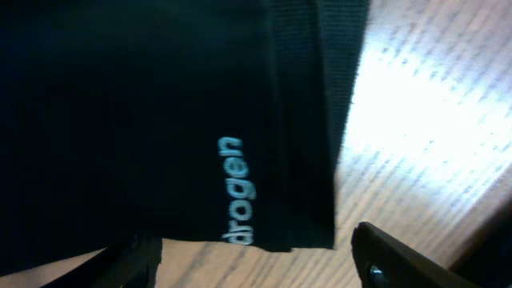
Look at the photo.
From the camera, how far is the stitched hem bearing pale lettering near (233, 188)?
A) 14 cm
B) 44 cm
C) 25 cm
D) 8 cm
D)
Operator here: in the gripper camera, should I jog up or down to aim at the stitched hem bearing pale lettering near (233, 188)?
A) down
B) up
B)
